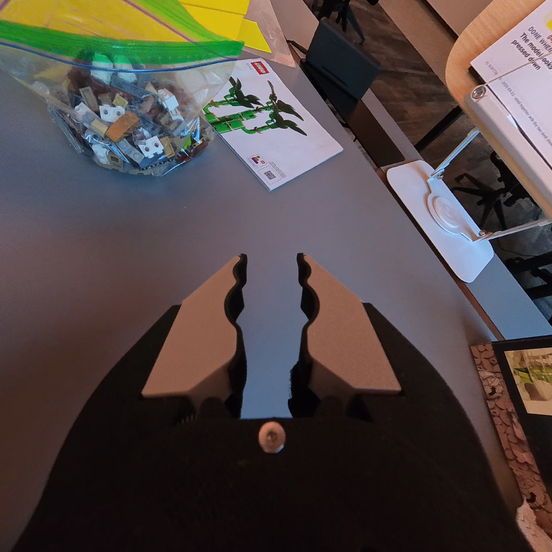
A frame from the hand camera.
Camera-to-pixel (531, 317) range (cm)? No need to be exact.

40 cm

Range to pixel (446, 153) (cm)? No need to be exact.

237 cm

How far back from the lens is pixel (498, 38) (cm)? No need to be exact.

25 cm

